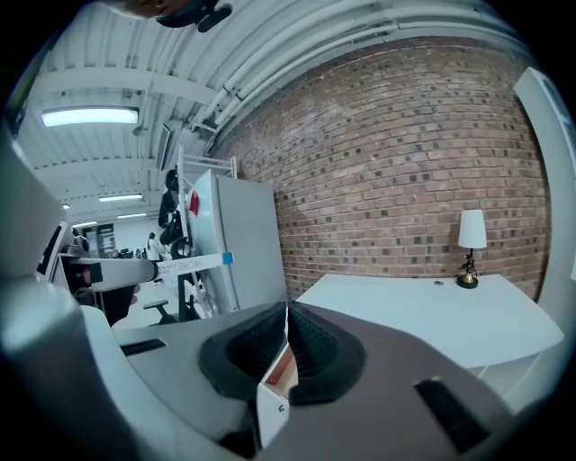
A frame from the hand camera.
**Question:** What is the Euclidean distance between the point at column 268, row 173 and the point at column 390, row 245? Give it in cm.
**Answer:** Somewhere around 114.2 centimeters.

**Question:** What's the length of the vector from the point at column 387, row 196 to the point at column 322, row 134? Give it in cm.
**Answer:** Around 63.4 centimeters, point to point.

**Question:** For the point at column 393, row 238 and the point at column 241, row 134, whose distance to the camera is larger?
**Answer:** The point at column 241, row 134, I'd say.

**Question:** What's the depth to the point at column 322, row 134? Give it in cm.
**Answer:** I'd say 86.3 centimeters.

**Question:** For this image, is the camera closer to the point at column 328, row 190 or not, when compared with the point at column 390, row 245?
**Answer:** No.

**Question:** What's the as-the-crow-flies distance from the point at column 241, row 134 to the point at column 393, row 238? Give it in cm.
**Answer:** Looks like 183.5 centimeters.

